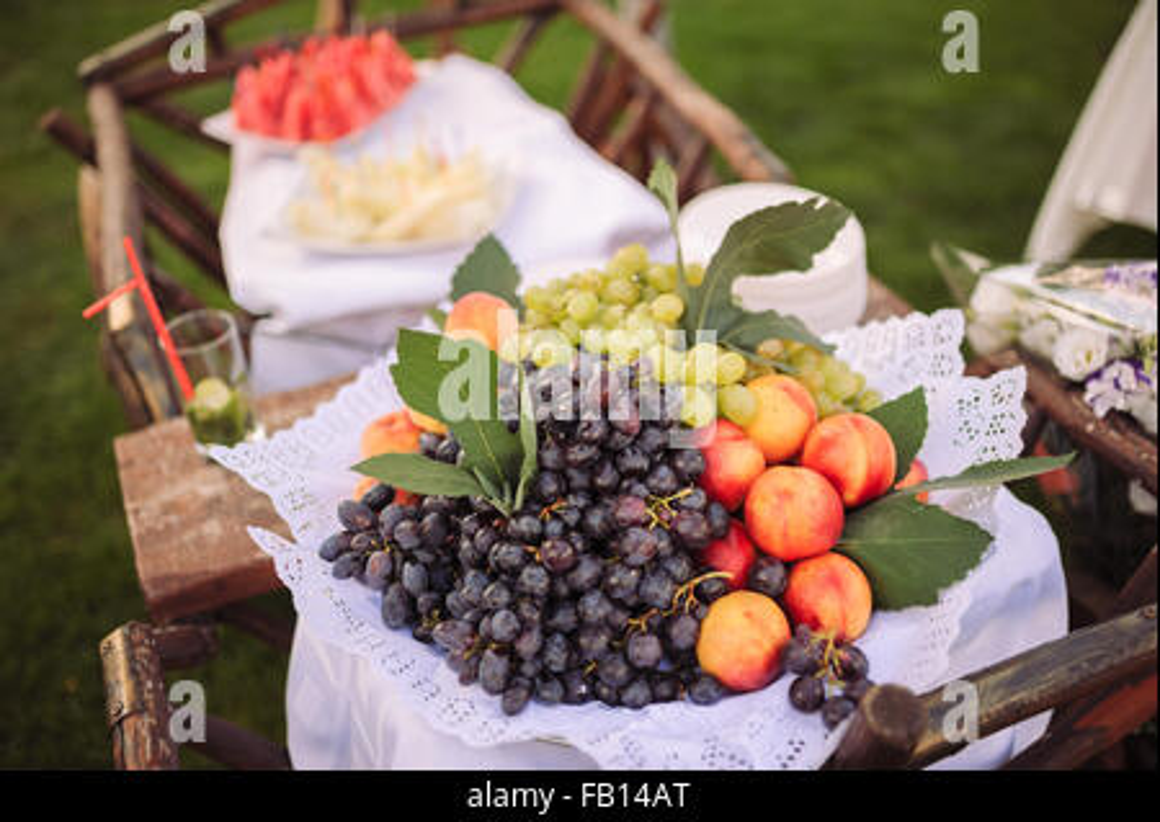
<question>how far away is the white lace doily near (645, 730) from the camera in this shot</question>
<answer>That's 77.4 centimeters.</answer>
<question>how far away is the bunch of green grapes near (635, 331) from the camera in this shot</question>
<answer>That's 91.6 centimeters.</answer>
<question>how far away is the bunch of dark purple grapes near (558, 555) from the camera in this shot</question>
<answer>That's 78.1 centimeters.</answer>
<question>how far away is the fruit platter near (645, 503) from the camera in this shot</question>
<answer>That's 80.7 centimeters.</answer>
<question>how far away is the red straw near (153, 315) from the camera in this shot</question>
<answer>That's 105.3 centimeters.</answer>
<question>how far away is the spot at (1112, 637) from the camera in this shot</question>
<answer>That's 76.6 centimeters.</answer>
